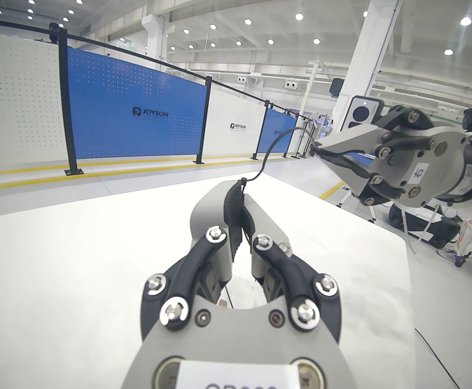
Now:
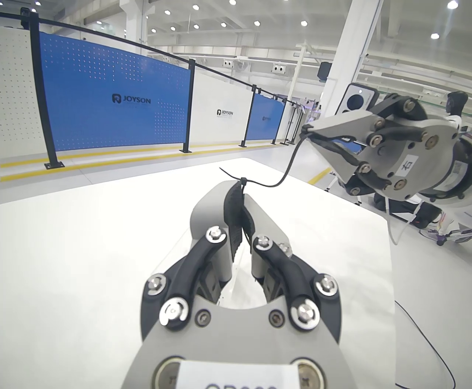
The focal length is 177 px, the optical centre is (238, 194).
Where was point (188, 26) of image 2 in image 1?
[206, 44]
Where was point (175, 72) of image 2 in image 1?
[192, 88]
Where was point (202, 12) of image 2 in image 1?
[218, 31]
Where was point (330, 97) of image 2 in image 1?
[342, 112]
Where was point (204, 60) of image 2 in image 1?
[219, 76]
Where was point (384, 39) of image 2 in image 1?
[397, 55]
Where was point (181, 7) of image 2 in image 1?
[199, 26]
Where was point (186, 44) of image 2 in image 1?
[203, 61]
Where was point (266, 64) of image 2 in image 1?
[278, 80]
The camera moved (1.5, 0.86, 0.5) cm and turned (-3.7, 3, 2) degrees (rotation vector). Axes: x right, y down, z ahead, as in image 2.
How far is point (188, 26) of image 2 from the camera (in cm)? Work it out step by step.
Same point in image 1: (206, 44)
Lens distortion: too large to triangulate
Depth: about 462.9 cm
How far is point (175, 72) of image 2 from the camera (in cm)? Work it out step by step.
Same point in image 1: (192, 88)
Lens distortion: too large to triangulate
Depth: about 195.0 cm
